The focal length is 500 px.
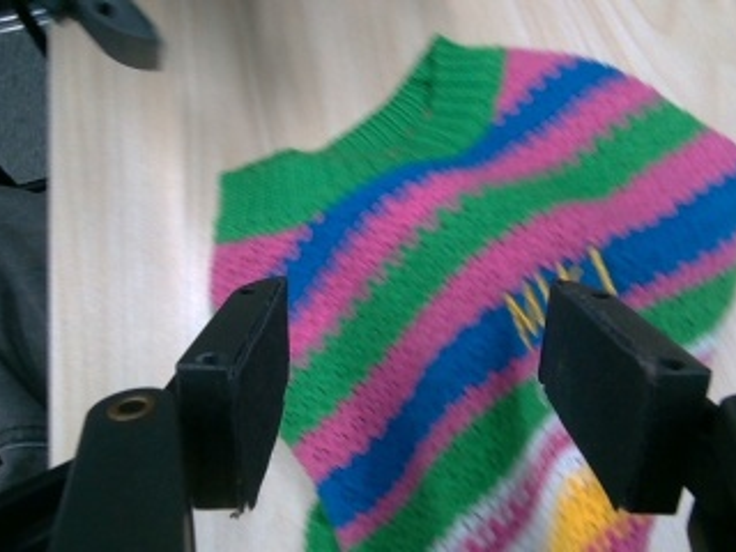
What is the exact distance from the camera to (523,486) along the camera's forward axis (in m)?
0.129

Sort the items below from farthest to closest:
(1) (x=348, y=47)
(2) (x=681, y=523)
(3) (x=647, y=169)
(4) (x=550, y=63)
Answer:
(1) (x=348, y=47) → (4) (x=550, y=63) → (3) (x=647, y=169) → (2) (x=681, y=523)

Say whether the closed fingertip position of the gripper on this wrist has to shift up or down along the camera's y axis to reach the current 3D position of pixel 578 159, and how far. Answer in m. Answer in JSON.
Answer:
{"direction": "up", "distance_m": 0.042}

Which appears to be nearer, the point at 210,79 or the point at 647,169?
the point at 647,169

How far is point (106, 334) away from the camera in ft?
0.543

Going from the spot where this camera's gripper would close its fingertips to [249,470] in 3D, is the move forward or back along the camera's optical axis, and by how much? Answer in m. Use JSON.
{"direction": "back", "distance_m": 0.039}

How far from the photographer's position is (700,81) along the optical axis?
17.7cm

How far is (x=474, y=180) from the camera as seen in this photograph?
0.491ft

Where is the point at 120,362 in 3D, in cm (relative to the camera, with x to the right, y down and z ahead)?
(-8.1, 2.8, 16.2)

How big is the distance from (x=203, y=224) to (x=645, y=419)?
14.9cm

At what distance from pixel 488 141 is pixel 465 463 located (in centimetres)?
9.8

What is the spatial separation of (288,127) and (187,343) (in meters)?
0.085

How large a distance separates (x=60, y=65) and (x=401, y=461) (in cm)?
20.2

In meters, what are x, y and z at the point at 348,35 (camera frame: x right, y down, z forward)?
(-0.008, -0.095, 0.196)

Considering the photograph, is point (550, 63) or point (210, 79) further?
point (210, 79)

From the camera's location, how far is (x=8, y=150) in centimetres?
88.1

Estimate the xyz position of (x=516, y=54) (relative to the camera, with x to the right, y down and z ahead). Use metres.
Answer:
(0.051, -0.077, 0.173)

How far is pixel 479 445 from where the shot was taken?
0.425 ft

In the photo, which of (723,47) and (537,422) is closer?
(537,422)

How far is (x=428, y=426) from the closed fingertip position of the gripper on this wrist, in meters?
0.039

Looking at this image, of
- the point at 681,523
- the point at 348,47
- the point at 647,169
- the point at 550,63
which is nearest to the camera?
the point at 681,523

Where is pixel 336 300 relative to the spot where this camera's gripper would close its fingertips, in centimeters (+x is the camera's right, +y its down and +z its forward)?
(-1.8, 0.0, 3.2)

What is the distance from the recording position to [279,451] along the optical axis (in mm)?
149

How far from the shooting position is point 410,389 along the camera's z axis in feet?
0.442

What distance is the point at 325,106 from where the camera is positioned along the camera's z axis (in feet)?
0.612

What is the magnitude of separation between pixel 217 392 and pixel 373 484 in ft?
0.259

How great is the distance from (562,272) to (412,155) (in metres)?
0.063
